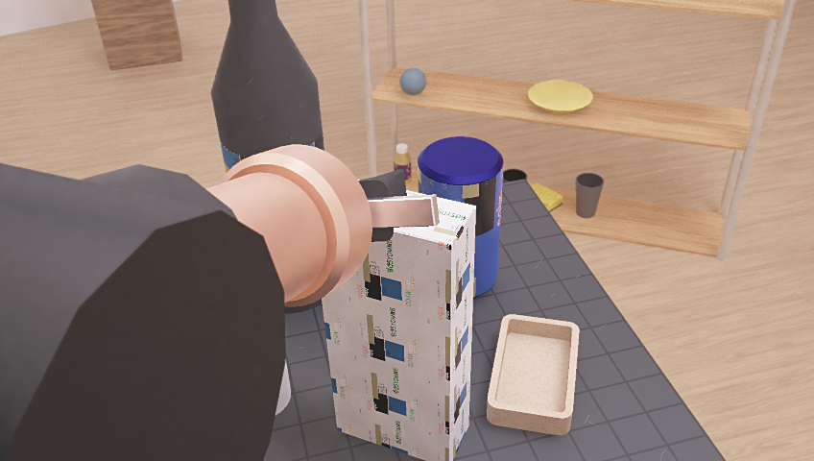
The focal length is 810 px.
**What's the range from the camera to the tray at (534, 375)? Tell me briefly.**
Estimated at 596 millimetres.

**The box at (407, 338) closer than 300 millimetres to the lens?**
Nope.

**Compare the spot at pixel (379, 441) with the spot at pixel (274, 384): which one is closer to the camera? Answer in a sentence.**
The spot at pixel (274, 384) is closer.

**How far is the tray at (534, 375) from the spot at pixel (379, 441)? Tell me briefly.**
Close to 127 millimetres.

**How far back from the lens is the spot at pixel (223, 174)? Answer in a sentence.**
I'd estimate 2280 millimetres.

**Which is the closer of the two, the spot at pixel (313, 311) or the spot at pixel (319, 253)? Answer in a sentence.**
The spot at pixel (319, 253) is closer to the camera.

**How far back from the lens is the spot at pixel (544, 323)? Answer in a sentence.**
That's 618 millimetres.

**Roughly how far is the spot at pixel (319, 253) from the box at (407, 338) in the actual scene? Tell me briefly.**
About 184 millimetres.

